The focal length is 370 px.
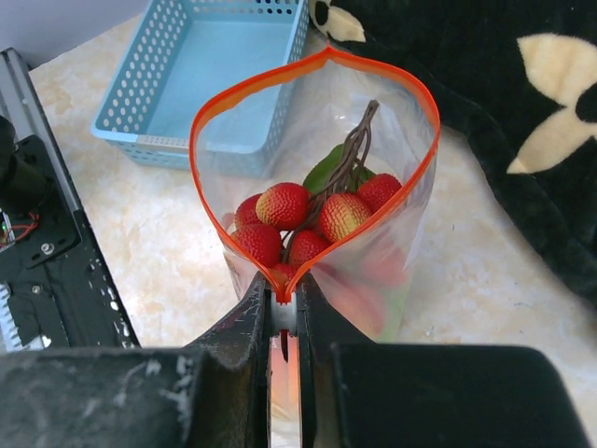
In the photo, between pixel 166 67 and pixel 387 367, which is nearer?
pixel 387 367

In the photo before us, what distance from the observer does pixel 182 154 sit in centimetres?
41.6

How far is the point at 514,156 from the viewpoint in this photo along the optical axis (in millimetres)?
355

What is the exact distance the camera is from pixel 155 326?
401 mm

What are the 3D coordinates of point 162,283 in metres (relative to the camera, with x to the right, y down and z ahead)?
(-0.156, 0.065, 0.419)

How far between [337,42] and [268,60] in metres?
0.10

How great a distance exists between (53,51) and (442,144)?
2.144 ft

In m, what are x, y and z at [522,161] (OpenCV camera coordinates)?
(0.216, -0.064, 0.349)

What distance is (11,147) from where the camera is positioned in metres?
0.40

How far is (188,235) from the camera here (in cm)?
43.9

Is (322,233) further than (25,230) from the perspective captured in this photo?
No

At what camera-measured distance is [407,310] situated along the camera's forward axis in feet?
1.24

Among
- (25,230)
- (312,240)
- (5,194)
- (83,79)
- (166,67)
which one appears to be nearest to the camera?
(312,240)

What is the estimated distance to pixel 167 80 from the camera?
1.745 feet

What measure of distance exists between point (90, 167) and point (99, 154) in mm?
22

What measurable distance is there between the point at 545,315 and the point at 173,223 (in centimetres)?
41.9

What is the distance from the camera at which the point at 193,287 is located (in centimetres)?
41.3
